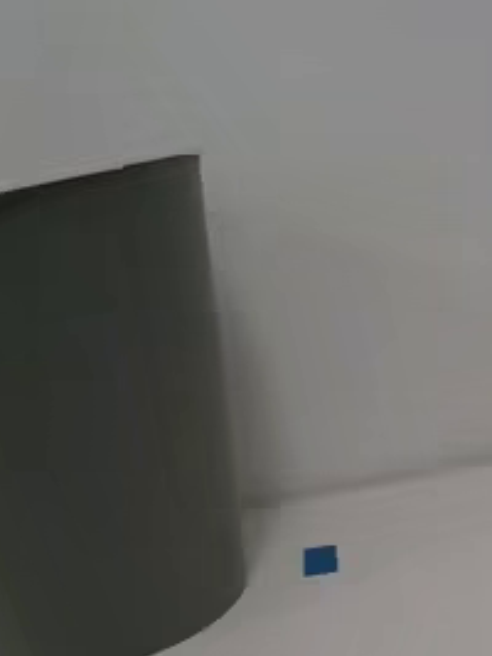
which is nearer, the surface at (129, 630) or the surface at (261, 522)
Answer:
The surface at (129, 630)
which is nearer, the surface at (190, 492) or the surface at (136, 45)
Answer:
The surface at (190, 492)
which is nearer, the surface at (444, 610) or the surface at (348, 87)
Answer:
The surface at (444, 610)
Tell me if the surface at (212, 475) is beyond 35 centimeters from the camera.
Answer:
Yep
